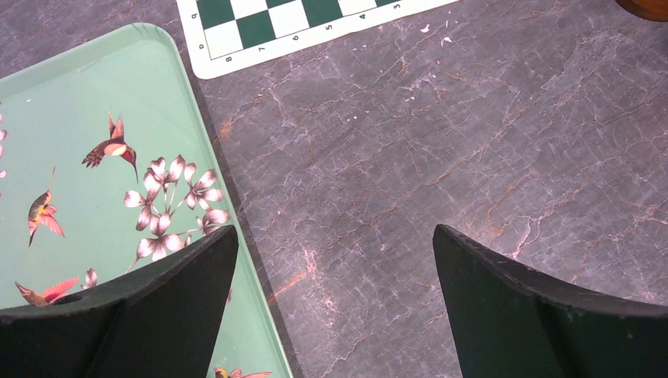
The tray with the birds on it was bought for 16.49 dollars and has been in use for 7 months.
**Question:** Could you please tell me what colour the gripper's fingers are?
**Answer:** The gripper's fingers are black.

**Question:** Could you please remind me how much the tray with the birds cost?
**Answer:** 16.49 dollars

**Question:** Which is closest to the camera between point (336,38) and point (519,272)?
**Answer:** point (519,272)

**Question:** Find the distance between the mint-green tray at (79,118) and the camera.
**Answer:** approx. 14in

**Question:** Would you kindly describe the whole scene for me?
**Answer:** A grey marble-patterned surface with pale veins fills most of the view, with two gripper fingers reaching in from the bottom. On the left is a tray decorated with birds and flowers, and at the top is part of a checkered board. A brown object is just visible in the top right corner.

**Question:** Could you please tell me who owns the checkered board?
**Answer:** I'm afraid the photo can't tell me who owns the checkered board.

